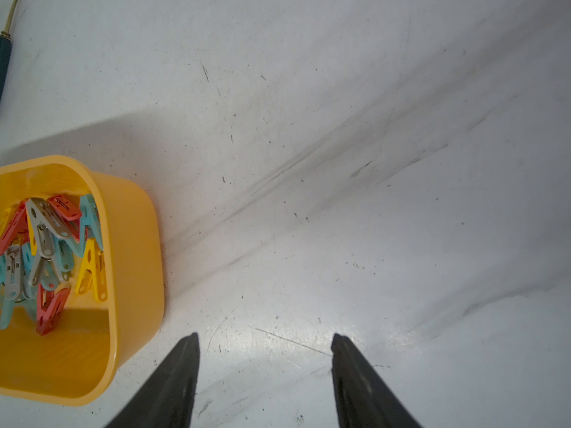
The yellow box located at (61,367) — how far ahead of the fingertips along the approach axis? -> The along-axis distance from the fingertips to the yellow box located at (61,367) works out to 0.068 m.
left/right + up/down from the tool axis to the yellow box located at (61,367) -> The alignment correction needed for the yellow box located at (61,367) in the gripper's own frame is 0.180 m left and 0.119 m down.
